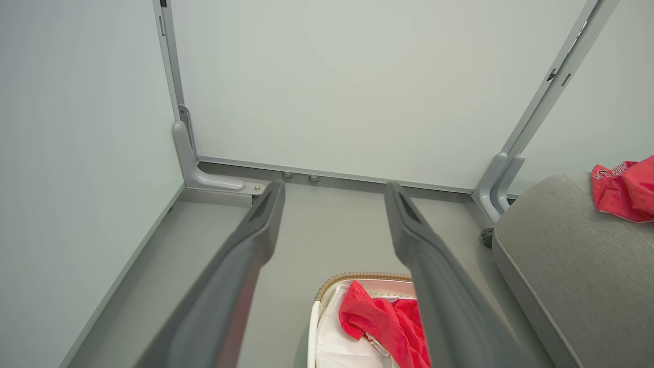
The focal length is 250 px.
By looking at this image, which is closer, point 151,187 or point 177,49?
point 151,187

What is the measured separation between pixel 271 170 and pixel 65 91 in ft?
1.996

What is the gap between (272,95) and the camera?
0.660 m

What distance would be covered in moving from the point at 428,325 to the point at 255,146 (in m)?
0.736

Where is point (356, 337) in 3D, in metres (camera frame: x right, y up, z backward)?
(0.051, -0.290, -0.437)

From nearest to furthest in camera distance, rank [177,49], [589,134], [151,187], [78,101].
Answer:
[78,101], [151,187], [177,49], [589,134]

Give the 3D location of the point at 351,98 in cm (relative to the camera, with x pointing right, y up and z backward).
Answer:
(6.5, 20.6, -67.1)

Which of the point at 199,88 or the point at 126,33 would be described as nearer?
the point at 126,33

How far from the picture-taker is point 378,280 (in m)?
0.454

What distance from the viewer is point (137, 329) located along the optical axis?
44.6cm

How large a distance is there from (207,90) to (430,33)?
0.578 m

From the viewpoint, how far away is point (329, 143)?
0.749 meters

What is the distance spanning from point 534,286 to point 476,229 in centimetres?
31.8

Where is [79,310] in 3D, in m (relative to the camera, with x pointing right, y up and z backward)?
(-0.375, -0.205, -0.350)

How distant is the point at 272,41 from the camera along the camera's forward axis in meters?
0.584

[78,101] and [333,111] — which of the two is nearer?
[78,101]

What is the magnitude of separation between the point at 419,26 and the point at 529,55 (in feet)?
1.020

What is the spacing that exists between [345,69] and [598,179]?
58.7 cm

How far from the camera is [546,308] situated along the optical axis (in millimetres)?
482

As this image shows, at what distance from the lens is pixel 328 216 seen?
2.489 feet

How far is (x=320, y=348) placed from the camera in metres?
0.411

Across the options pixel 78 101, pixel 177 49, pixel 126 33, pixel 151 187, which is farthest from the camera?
pixel 177 49

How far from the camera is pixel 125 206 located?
435 millimetres
